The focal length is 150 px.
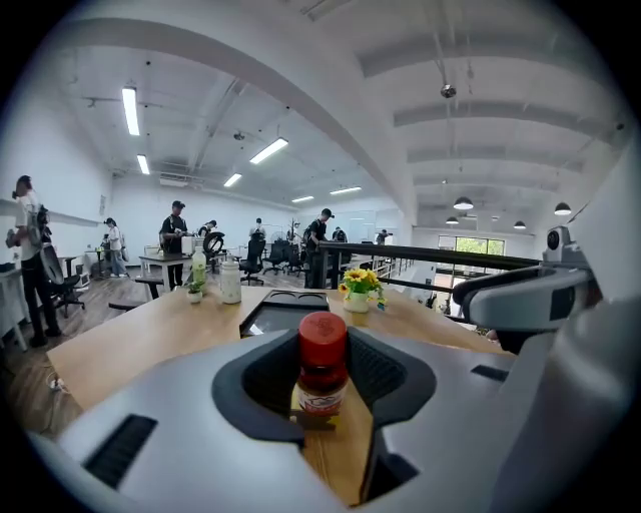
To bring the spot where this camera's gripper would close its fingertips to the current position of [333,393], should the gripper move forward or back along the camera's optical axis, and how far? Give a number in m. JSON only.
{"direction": "back", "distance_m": 0.022}

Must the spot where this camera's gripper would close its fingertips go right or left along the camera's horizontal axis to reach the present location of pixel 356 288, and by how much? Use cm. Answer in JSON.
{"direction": "right", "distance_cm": 11.9}

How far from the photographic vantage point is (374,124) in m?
1.79

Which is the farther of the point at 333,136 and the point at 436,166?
the point at 436,166

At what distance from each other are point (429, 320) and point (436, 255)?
45.1 cm

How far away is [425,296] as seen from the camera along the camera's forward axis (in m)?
5.16

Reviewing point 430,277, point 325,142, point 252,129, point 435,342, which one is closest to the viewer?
point 435,342

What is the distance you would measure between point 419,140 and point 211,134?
496.2cm

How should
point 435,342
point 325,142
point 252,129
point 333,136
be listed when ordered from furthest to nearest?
point 325,142 > point 252,129 > point 333,136 > point 435,342

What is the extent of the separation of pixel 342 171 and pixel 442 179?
3463 millimetres

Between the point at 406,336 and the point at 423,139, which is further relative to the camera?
the point at 423,139

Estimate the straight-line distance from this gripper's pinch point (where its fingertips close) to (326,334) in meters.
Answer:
0.02

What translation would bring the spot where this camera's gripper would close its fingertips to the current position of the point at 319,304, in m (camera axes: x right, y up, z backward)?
(-0.013, -0.090, -0.328)

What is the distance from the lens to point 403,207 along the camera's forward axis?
157.61 inches

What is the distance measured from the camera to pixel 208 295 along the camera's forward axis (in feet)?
1.88

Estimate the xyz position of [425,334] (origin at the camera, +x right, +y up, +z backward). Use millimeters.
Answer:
(326, -247, -391)

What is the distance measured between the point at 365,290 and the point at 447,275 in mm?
7958

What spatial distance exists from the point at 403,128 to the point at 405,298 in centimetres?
382.8

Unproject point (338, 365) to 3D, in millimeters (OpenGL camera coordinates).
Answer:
(11, -72, -86)

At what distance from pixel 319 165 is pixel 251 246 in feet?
11.34

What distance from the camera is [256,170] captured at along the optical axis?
15.119 feet

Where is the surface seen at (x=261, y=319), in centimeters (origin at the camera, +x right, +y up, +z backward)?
(-15.0, -15.8, -34.8)

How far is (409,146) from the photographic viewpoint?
315.4 centimetres

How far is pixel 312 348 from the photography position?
0.08m

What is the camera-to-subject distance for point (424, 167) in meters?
3.69

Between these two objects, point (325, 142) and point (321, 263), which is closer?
point (321, 263)

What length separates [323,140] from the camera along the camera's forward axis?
3.24 metres
